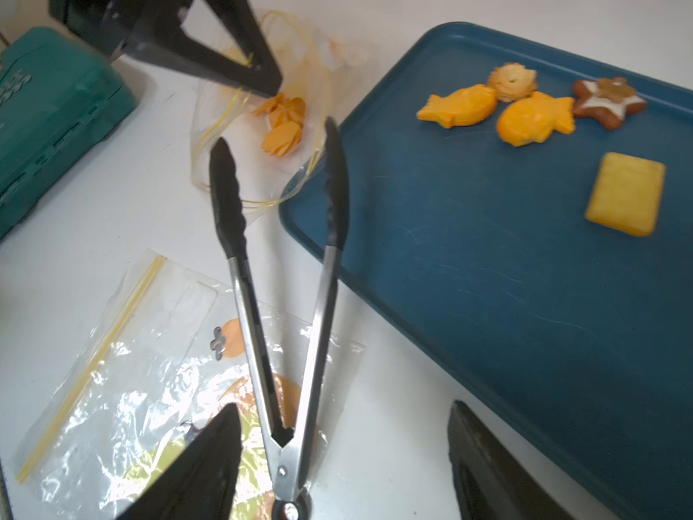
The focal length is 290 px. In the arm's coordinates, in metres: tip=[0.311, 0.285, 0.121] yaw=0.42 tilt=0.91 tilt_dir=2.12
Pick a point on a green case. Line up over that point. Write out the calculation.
Green case: pixel (8, 134)
Going straight down, the gripper lands at: (368, 411)
Offset right in the picture ≈ -0.373 m
Offset up in the picture ≈ 0.243 m
Picture right, in the arm's axes = (cos(yaw), sin(yaw)) = (cos(0.42), sin(0.42)) = (0.913, 0.408)
Picture up, in the arm's axes = (-sin(yaw), cos(yaw)) = (-0.408, 0.913)
Move = offset right × picture right + offset up × picture up = -0.373 × (0.913, 0.408) + 0.243 × (-0.408, 0.913) = (-0.440, 0.070) m
Target = tip + move = (0.311, 0.285) + (-0.440, 0.070) = (-0.129, 0.355) m
Length of the move = √((-0.440)² + 0.070²) = 0.446 m
Lined up before moving (within 0.02 m)? 0.446 ≥ 0.02, so no
